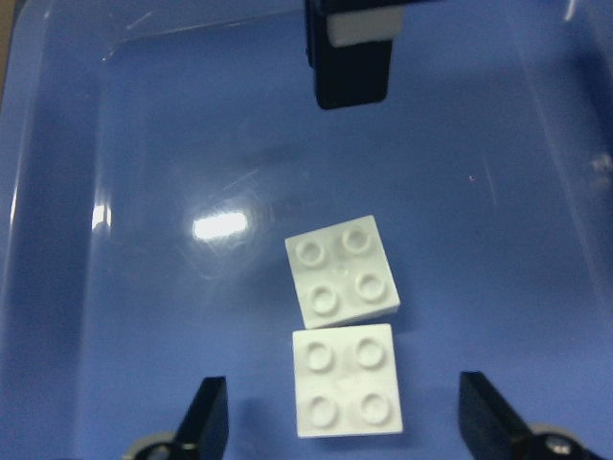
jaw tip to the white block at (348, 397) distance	2.6 cm
